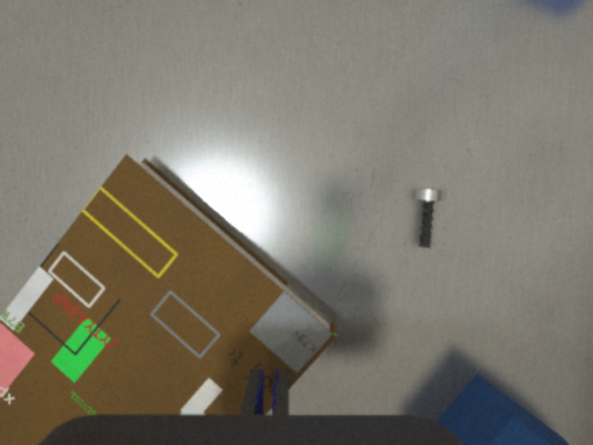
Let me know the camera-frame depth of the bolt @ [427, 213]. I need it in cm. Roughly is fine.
Maybe 17 centimeters.
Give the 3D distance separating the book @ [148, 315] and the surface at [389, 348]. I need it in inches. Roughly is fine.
The distance is about 4 inches.
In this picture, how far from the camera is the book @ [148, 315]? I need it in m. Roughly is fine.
The camera is 0.17 meters from the book @ [148, 315].
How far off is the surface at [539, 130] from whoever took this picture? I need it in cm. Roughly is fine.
Depth: 17 centimeters.
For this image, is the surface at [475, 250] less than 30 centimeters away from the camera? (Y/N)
Y
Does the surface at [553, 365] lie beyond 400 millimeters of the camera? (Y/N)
N
